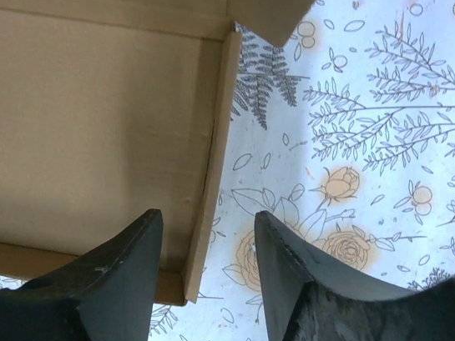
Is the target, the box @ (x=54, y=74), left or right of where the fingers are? Left.
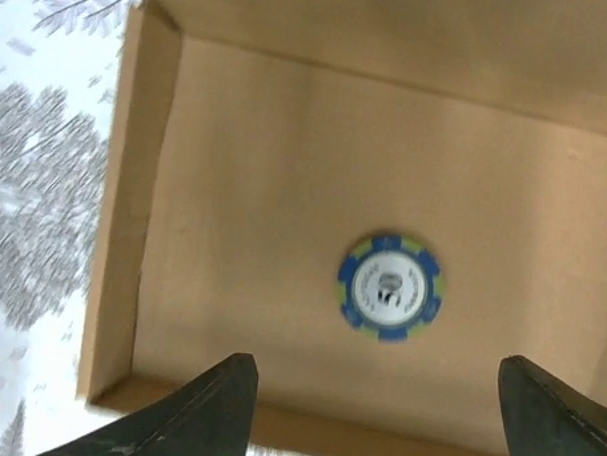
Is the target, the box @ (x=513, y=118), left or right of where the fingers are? Right.
